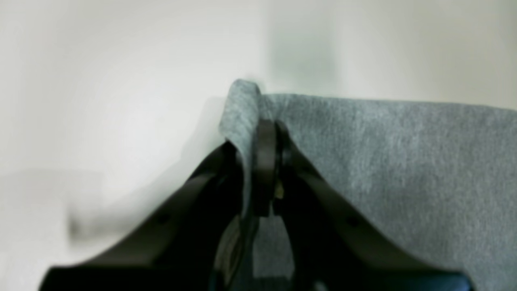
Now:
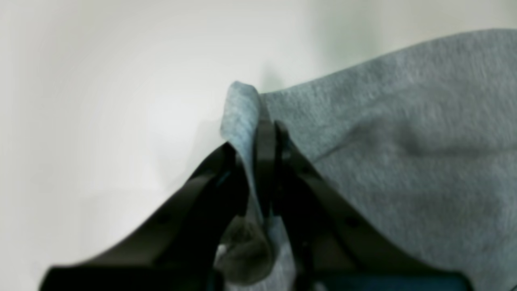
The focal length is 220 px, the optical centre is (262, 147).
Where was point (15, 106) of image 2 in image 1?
out of view
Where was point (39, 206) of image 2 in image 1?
out of view
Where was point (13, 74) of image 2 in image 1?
out of view
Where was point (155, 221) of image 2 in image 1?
on the gripper
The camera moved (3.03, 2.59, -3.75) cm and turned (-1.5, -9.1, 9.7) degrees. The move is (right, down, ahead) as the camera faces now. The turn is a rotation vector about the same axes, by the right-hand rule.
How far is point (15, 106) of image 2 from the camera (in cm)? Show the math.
Same point in image 1: out of view, so can't triangulate
Depth ≈ 15.3 cm
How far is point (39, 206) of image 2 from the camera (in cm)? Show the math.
Same point in image 1: out of view, so can't triangulate
Depth ≈ 14.9 cm
